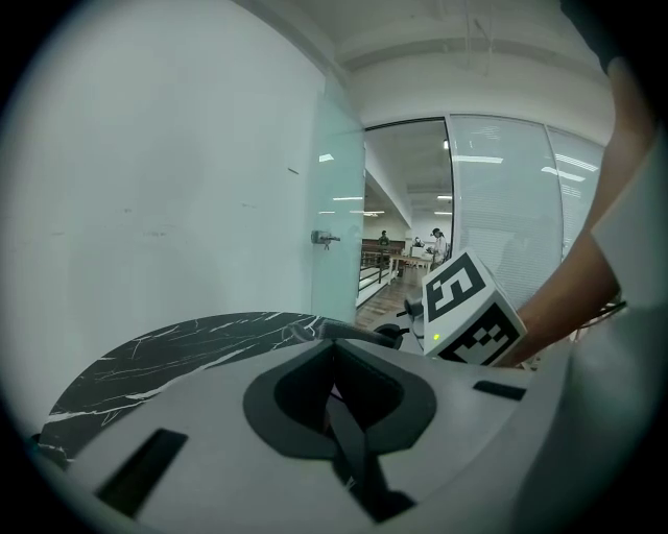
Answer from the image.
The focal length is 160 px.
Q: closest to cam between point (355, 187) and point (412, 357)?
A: Point (412, 357) is in front.
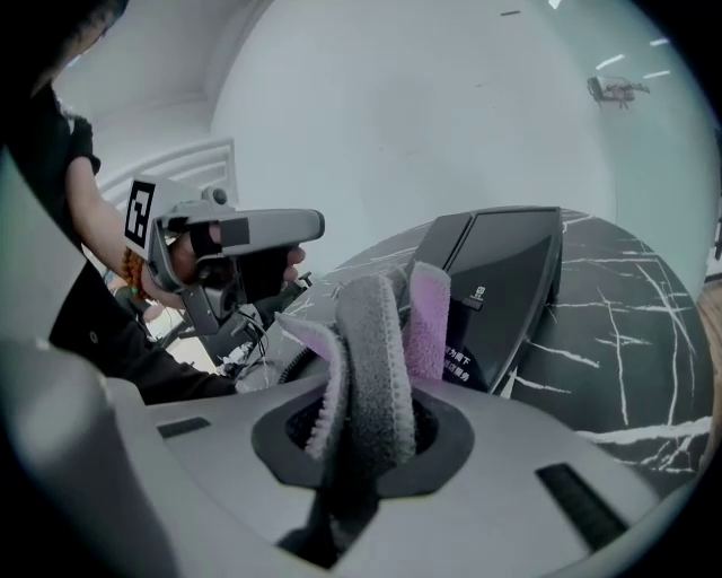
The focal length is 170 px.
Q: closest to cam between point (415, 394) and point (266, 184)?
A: Point (415, 394) is in front.
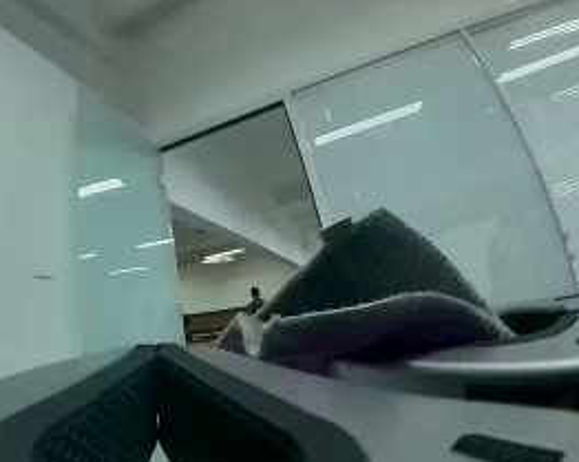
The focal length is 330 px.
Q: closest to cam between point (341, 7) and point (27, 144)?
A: Point (27, 144) is in front.
